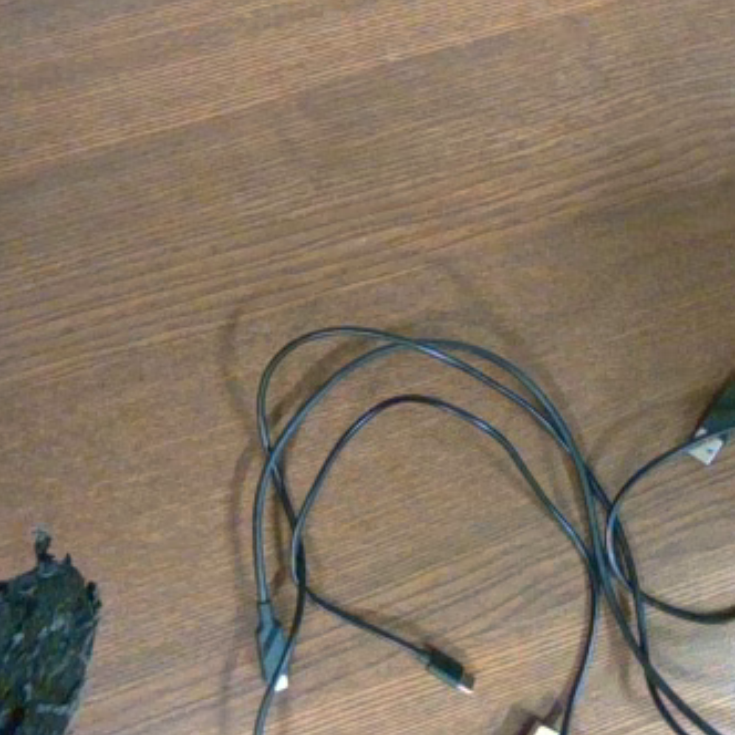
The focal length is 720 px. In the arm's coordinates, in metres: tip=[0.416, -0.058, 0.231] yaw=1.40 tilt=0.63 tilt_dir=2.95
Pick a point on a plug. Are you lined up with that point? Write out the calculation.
Plug: pixel (273, 640)
Going straight down, the gripper lands at: (437, 519)
Error right in the image ≈ -0.071 m
Error up in the image ≈ -0.053 m
Image right, in the arm's axes = (cos(yaw), sin(yaw)) = (cos(1.40), sin(1.40)) = (0.170, 0.985)
Image up, in the arm's axes = (-sin(yaw), cos(yaw)) = (-0.985, 0.170)
Move = error right × image right + error up × image up = -0.071 × (0.170, 0.985) + (-0.053) × (-0.985, 0.170) = (0.040, -0.079) m
Goal = tip + move = (0.416, -0.058) + (0.040, -0.079) = (0.456, -0.137) m
Distance to move = √(0.040² + (-0.079)²) = 0.089 m
Lined up (within 0.02 m)? 0.089 ≥ 0.02, so no
